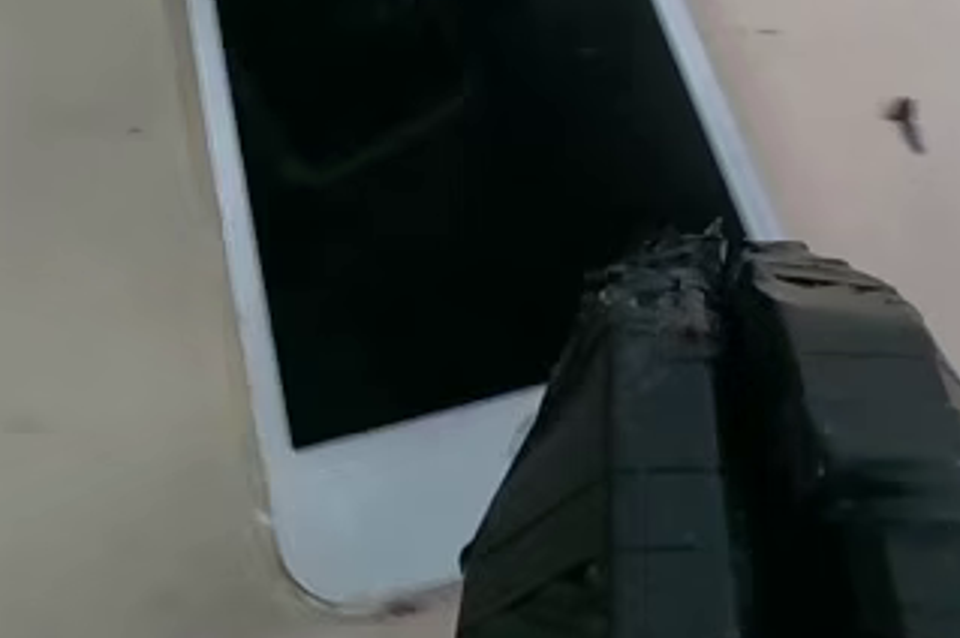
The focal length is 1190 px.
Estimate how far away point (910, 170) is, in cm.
13.6
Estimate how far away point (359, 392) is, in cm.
12.5
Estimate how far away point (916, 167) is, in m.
0.136
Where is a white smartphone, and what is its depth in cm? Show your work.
Pixel: (464, 100)
Edges: (221, 216), (693, 27)
Size in pixels = √((693 − 221)² + (216 − 27)²) = 508 px
True size ≈ 6.1 cm
Depth = focal length × true size / size in pixels = 1190 × 6.1 / 508 = 14.3 cm
